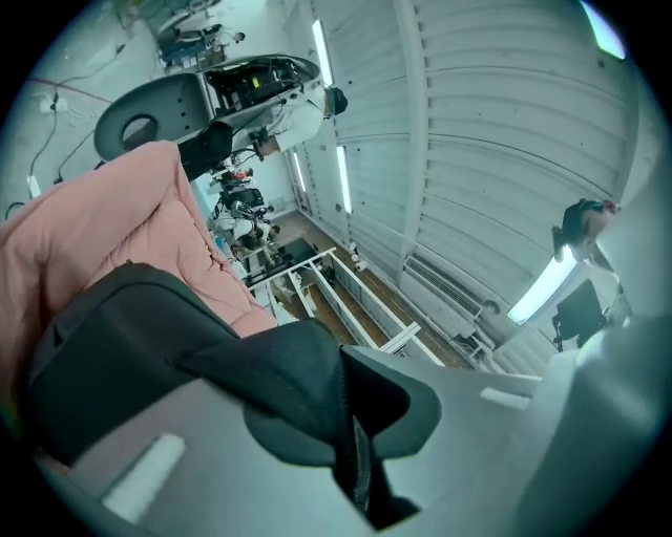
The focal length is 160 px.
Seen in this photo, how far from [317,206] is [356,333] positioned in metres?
4.639

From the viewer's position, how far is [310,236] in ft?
16.281

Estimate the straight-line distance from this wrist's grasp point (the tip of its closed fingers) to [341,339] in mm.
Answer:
2578

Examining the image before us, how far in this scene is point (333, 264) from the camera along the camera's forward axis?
3.189 m

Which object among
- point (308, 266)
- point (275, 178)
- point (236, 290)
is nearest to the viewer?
point (236, 290)

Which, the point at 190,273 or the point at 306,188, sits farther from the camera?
the point at 306,188

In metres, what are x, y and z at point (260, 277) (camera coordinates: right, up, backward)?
(-1.780, -0.220, -3.608)

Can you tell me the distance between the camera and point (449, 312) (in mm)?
1903

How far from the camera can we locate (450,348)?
199.8 cm

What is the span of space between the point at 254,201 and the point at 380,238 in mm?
3148

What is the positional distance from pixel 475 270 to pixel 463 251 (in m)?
0.287

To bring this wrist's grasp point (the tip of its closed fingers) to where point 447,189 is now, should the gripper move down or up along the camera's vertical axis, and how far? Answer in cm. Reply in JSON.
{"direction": "up", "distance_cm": 99.3}

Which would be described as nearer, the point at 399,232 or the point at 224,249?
the point at 224,249

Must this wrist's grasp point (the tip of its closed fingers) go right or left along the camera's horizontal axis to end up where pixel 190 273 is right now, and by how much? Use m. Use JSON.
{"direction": "left", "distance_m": 0.350}

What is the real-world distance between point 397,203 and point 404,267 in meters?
1.071

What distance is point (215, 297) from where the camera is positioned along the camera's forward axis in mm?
368

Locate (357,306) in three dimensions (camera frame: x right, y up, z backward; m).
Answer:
(0.410, -0.711, -2.863)

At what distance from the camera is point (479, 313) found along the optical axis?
1.527 metres

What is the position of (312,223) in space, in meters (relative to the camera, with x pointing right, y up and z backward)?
(-0.826, 1.609, -5.601)

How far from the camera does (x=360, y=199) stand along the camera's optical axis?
321.5cm

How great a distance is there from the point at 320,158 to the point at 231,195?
2477 mm

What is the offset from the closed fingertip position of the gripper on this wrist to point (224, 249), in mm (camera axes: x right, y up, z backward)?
(-1377, 291, -1617)

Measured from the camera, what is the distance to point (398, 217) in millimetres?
2524

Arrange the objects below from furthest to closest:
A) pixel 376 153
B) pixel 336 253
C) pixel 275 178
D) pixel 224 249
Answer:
pixel 275 178 → pixel 336 253 → pixel 376 153 → pixel 224 249

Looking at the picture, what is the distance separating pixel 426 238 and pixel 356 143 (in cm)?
209.7

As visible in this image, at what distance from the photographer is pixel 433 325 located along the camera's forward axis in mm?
2230

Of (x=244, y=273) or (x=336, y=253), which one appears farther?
(x=336, y=253)
